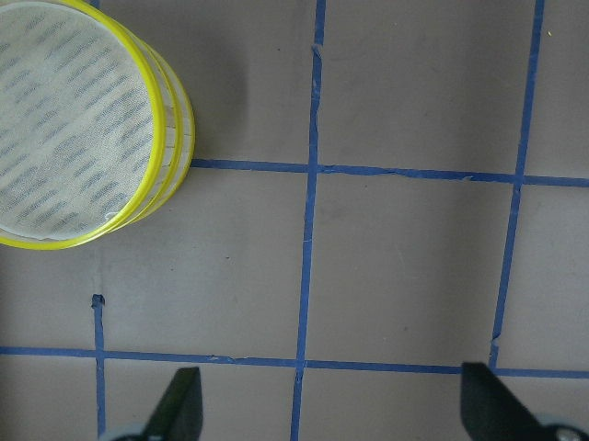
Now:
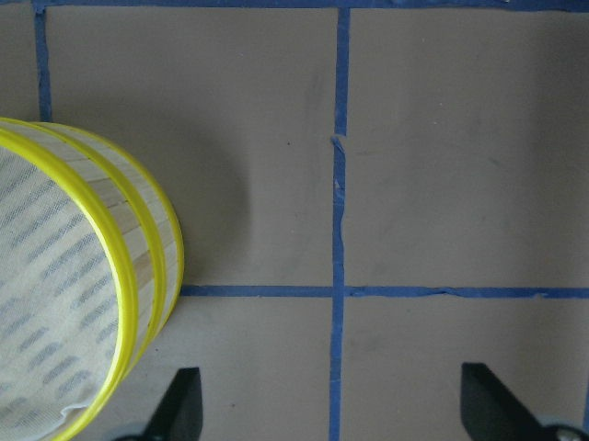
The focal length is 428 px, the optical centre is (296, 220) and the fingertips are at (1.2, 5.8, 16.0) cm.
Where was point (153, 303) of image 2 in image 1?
[174, 147]
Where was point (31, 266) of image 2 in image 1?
[88, 111]
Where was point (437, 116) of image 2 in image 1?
[392, 32]
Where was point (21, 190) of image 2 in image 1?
[85, 54]
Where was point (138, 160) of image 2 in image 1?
[164, 58]
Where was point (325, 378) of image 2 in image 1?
[300, 239]
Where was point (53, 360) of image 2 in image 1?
[99, 184]
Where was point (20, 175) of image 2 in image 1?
[85, 43]
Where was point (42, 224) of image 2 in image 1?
[98, 80]
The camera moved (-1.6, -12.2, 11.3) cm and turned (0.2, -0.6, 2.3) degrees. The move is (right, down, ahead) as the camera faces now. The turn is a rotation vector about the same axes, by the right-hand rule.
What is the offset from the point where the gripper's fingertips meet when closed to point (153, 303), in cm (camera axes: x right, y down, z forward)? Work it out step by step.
Match in image 1: (174, 147)
Lens distortion: small
Without the rotation = (174, 147) rotated by (-0.2, 0.6, -2.3) degrees = (176, 154)
Parallax in y = 154 − 303 = -149 px
Pixels from centre = 154 − 220 = -66 px
Depth = (focal length × move down − pixels from centre × move ahead) / parallax = (428 × (-12.2) − (-66) × 11.3) / (-149) = (-5221.6 − (-745.8)) / (-149) = -4475.8 / (-149) = 30.0 cm
Right of the camera = (x − centre x) × depth / focal length = (153 − 296) × 30.0 / 428 = -10.0 cm
Down from the camera = (y − centre y) × depth / focal length = (303 − 220) × 30.0 / 428 = 5.8 cm
Offset = (right, down, depth) − fingertips = (-10.0, 5.8, 30.0) − (1.2, 5.8, 16.0) = (-11.2, 0.0, 14.0) cm
Between the fingers? no
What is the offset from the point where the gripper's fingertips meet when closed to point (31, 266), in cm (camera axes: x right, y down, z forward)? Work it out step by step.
Match in image 1: (88, 111)
Lens distortion: small
Without the rotation = (88, 111) rotated by (-0.2, 0.6, -2.3) degrees = (90, 121)
Parallax in y = 121 − 266 = -145 px
Pixels from centre = 121 − 220 = -99 px
Depth = (focal length × move down − pixels from centre × move ahead) / parallax = (428 × (-12.2) − (-99) × 11.3) / (-145) = (-5221.6 − (-1118.7)) / (-145) = -4102.9 / (-145) = 28.3 cm
Right of the camera = (x − centre x) × depth / focal length = (31 − 296) × 28.3 / 428 = -17.5 cm
Down from the camera = (y − centre y) × depth / focal length = (266 − 220) × 28.3 / 428 = 3.0 cm
Offset = (right, down, depth) − fingertips = (-17.5, 3.0, 28.3) − (1.2, 5.8, 16.0) = (-18.7, -2.8, 12.3) cm
Between the fingers? no
